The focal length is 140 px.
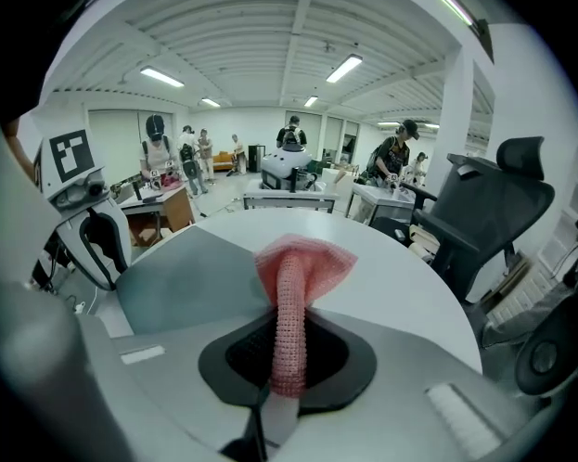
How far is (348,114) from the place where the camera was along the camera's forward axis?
4912mm

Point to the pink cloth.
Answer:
(295, 275)

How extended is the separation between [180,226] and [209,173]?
366.5 cm

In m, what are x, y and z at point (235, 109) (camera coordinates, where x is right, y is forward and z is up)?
(-2.123, 4.349, 4.780)

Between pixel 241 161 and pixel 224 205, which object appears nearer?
pixel 224 205

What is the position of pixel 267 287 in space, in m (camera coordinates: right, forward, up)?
(-0.018, 0.112, -0.047)

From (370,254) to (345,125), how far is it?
25.111 ft

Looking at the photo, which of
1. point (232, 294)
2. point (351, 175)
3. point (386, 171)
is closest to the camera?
point (232, 294)

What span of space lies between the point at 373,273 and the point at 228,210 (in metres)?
2.817

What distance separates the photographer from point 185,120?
3817 mm

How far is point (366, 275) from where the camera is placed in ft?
0.577

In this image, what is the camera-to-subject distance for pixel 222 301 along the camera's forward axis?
135 mm

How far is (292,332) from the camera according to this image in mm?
73

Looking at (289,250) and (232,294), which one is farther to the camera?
(232,294)

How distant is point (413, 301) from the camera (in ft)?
0.449

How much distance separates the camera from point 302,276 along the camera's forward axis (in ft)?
0.320

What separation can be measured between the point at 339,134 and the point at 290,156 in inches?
260.12

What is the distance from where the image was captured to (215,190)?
139.49 inches

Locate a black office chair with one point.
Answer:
[495, 209]
